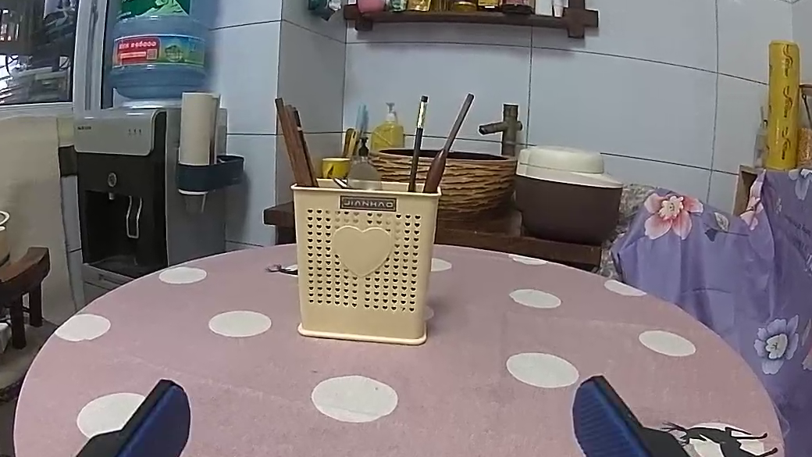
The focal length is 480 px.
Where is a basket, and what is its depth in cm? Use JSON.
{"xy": [361, 281], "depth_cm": 47.5}
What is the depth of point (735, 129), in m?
1.141
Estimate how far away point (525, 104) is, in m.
1.356
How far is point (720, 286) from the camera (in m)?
0.790
